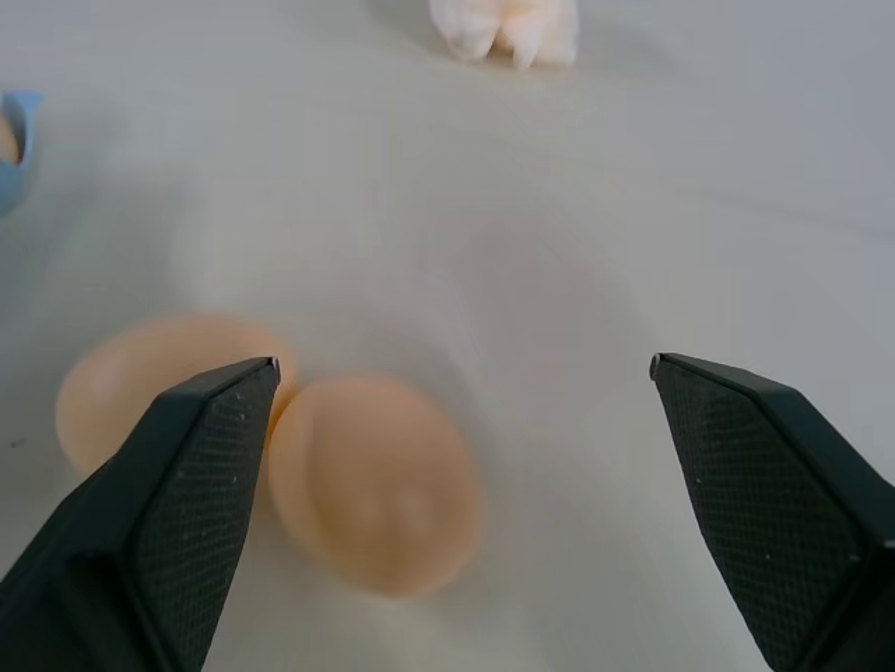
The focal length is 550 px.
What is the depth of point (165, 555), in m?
0.061
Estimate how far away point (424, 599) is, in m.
0.112
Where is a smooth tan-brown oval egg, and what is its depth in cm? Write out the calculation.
Position in the image: (374, 475)
Edge pixels: (294, 400), (462, 568)
Span in the image = sqrt((462 - 294)^2 + (568 - 400)^2) = 238 px
Physical span: about 5.0 cm
Depth = focal length * physical span / span in the image = 550 * 5.0 / 238 = 11.6 cm
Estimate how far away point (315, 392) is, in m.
0.122
